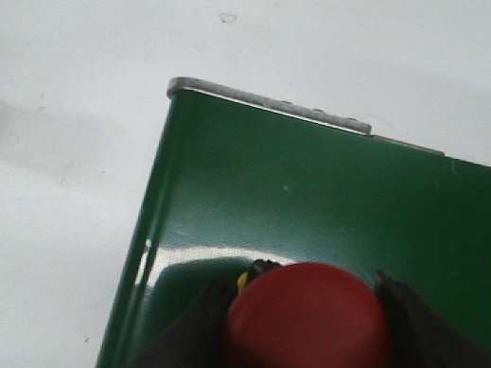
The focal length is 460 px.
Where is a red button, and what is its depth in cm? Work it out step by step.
Position in the image: (307, 342)
Opposite edges: (222, 362), (389, 353)
Size in the image = √((389 − 222)² + (362 − 353)²) = 167 px
Actual size ≈ 3.8 cm
Distance = focal length × actual size ÷ size in the image = 460 × 3.8 ÷ 167 = 10.5 cm
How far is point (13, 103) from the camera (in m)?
0.234
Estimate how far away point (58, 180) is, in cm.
23.1
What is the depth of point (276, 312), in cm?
10.3
